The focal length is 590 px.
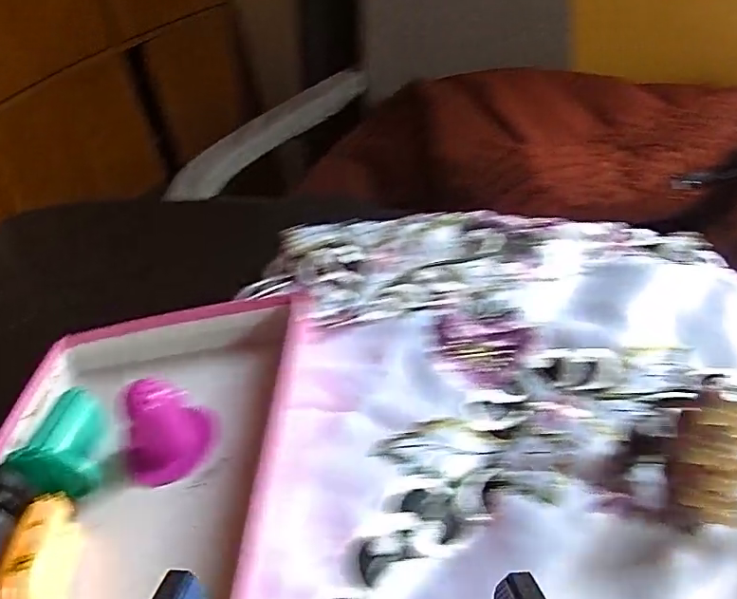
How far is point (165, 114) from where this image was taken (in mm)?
1214

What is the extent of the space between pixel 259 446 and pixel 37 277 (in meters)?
0.42

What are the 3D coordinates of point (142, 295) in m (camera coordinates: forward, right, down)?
(0.461, -0.186, -0.009)

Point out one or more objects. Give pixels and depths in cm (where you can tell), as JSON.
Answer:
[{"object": "bristle brush", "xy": [722, 462], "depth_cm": 18.8}, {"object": "orange toy", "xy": [34, 571], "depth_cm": 20.9}, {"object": "pink-rimmed white tray", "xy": [248, 518]}]

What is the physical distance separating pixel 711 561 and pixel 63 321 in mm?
500

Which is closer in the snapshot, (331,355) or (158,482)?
(158,482)

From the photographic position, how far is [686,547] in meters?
0.20

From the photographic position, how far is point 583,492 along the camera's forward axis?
0.23 meters

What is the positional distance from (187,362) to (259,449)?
4.16 inches

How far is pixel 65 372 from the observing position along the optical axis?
37.2 cm

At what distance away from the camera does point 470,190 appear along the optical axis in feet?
2.01

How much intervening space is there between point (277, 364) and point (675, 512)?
22.9 cm

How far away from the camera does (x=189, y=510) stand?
261 millimetres

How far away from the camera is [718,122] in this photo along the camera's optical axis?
0.56m

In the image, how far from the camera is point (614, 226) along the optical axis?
403 mm

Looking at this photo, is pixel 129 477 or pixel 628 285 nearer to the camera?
pixel 129 477

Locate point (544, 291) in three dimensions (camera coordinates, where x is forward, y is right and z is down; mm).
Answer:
(361, 112, -8)

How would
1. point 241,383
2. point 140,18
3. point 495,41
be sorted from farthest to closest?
point 140,18 > point 495,41 > point 241,383
